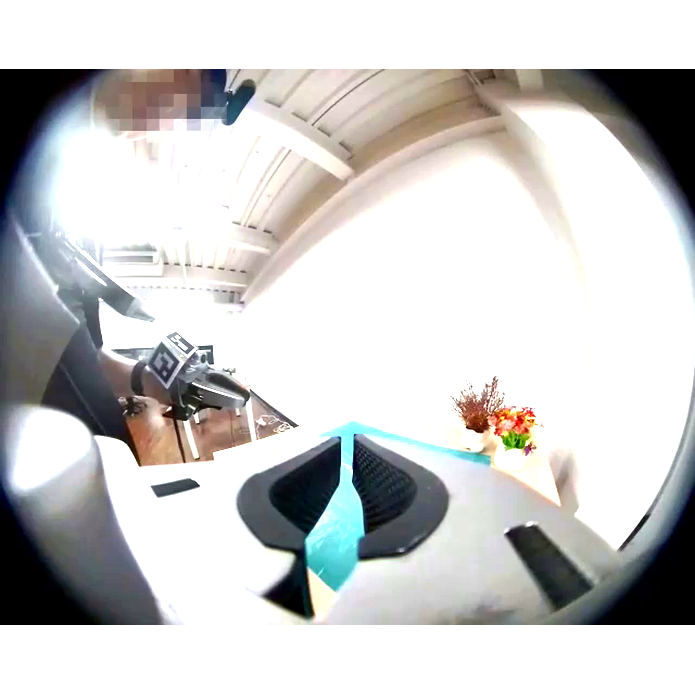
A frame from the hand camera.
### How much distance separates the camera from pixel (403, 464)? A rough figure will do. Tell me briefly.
64 mm, roughly.

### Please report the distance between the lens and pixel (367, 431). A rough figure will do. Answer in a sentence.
Its depth is about 717 mm.

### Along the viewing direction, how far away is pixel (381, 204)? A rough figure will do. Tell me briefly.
Depth: 1076 mm.

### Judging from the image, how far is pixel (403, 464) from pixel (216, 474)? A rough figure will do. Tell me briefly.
81 mm

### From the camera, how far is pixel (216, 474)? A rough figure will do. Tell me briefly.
Looks like 45 mm.

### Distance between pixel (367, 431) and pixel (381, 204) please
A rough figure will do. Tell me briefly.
Somewhere around 1626 mm.

